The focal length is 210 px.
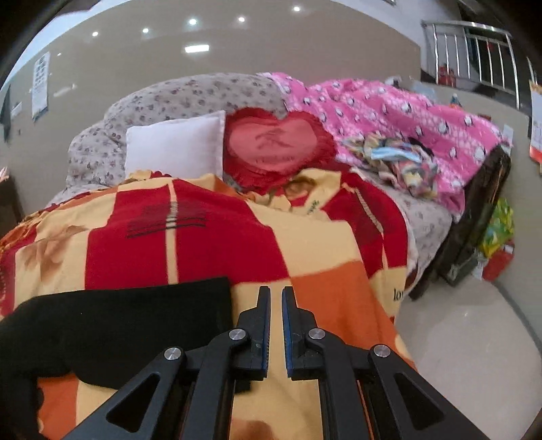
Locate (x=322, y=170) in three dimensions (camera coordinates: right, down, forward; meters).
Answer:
(0.158, -0.221, 0.623)

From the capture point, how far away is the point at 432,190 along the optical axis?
47.6cm

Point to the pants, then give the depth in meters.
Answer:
(128, 321), 0.157 meters

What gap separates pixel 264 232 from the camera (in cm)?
24.4

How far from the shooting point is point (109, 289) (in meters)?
0.173

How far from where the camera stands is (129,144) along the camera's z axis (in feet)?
1.990

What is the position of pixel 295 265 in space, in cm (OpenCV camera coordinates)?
(2.4, 2.7, 21.7)

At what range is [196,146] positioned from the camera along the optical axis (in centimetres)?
64.9

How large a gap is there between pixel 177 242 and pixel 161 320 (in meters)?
0.090

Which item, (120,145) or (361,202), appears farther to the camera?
(120,145)

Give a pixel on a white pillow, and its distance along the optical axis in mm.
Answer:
[172, 145], 623 mm

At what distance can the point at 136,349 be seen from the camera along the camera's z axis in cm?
14.2

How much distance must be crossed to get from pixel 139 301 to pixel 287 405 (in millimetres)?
166

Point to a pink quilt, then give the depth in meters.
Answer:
[406, 112], 0.576 meters

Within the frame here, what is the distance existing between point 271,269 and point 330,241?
0.267ft

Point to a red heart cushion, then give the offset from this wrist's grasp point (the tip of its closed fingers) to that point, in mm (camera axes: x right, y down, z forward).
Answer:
(274,145), offset (6, -369, 554)

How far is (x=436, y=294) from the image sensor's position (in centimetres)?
82.3

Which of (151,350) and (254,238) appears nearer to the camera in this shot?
(151,350)

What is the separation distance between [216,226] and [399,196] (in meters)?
0.503

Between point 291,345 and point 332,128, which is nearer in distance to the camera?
point 291,345

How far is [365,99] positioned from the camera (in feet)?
2.538
